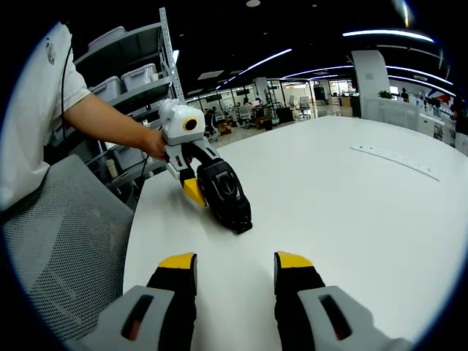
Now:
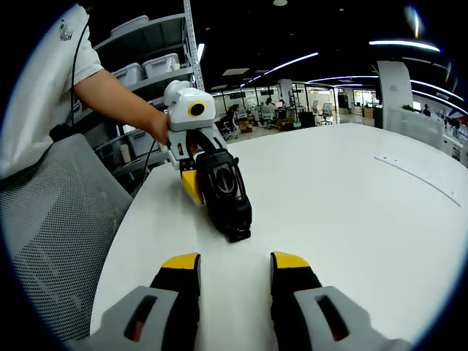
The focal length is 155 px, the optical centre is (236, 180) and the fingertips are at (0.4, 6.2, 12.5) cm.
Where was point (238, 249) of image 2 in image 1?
[244, 239]
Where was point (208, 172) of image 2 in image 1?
[211, 180]
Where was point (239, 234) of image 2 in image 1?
[243, 226]
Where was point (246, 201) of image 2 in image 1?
[244, 199]
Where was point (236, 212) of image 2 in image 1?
[238, 209]
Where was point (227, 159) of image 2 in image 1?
[226, 167]
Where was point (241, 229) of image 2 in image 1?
[244, 222]
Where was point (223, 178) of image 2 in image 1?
[226, 183]
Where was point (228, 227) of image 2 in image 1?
[234, 222]
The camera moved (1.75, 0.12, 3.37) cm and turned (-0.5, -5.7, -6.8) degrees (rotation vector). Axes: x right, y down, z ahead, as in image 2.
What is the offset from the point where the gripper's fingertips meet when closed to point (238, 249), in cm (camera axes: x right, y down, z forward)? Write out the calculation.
Same point in image 1: (244, 239)
Lens distortion: small
With the camera's turn undone = (244, 239) rotated by (0.5, 5.7, 6.8) degrees = (252, 239)
Disparity in x = 252 - 238 = 14 px
Pixels from centre = 252 - 236 = 16 px
Depth = (focal length × move right - pixels from centre × move ahead) / disparity = (155 × 1.75 - 16 × 3.37) / 14 = (271.25 - 53.92) / 14 = 217.33 / 14 = 15.5 cm
Right of the camera ≈ 0.2 cm
Down from the camera ≈ 7.4 cm
From the fingertips = (right, down, depth) - fingertips = (0.2, 7.4, 15.5) - (0.4, 6.2, 12.5) = (-0.2, 1.2, 3.0) cm
Between the fingers? no
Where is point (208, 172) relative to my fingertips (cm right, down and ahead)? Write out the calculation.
Same point in image 1: (211, 180)
Lens distortion: small
With the camera's turn undone = (211, 180) rotated by (0.5, 5.7, 6.8) degrees = (227, 177)
Disparity in x = 227 - 208 = 19 px
Pixels from centre = 227 - 236 = -9 px
Depth = (focal length × move right - pixels from centre × move ahead) / disparity = (155 × 1.75 - (-9) × 3.37) / 19 = (271.25 - (-30.33)) / 19 = 301.58 / 19 = 15.9 cm
Right of the camera = (x - centre x) × depth / focal length = (208 - 236) × 15.9 / 155 = -2.9 cm
Down from the camera = (y - centre y) × depth / focal length = (172 - 180) × 15.9 / 155 = -0.8 cm
From the fingertips = (right, down, depth) - fingertips = (-2.9, -0.8, 15.9) - (0.4, 6.2, 12.5) = (-3.3, -7.0, 3.4) cm
Between the fingers? no
